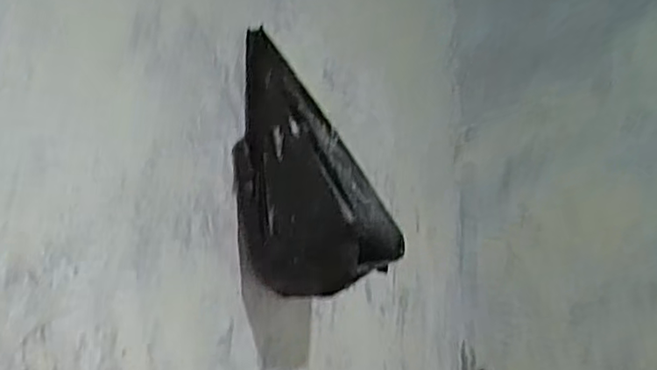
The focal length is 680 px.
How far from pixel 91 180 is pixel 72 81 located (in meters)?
0.064

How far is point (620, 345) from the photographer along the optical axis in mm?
1032

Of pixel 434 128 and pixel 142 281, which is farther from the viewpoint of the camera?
pixel 434 128

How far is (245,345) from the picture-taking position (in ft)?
1.911

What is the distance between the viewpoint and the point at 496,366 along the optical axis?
110.4cm

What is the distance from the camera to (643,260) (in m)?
0.996

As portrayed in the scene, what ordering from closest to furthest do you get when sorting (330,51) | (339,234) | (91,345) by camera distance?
1. (91,345)
2. (339,234)
3. (330,51)

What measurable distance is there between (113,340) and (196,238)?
109 mm

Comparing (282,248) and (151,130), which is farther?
(282,248)

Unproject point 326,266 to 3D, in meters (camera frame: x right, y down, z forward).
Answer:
(-0.002, 0.067, 0.565)

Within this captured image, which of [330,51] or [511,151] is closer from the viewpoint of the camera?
[330,51]

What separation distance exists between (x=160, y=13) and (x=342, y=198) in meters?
0.199

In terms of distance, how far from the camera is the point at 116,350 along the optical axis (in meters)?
0.453

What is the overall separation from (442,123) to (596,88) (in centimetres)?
24.1

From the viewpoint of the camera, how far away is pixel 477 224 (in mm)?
1115

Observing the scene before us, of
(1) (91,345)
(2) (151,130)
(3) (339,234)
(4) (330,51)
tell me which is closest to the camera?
(1) (91,345)

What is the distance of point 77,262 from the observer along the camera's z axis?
426 millimetres

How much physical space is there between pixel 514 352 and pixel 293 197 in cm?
67.7

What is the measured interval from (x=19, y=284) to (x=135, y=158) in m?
0.123

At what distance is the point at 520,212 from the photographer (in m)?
1.094

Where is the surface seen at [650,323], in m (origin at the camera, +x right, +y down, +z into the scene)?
(0.473, 0.204, 1.003)

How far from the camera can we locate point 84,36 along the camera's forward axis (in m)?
0.443

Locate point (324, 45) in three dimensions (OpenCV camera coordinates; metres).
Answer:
(-0.004, -0.152, 0.745)
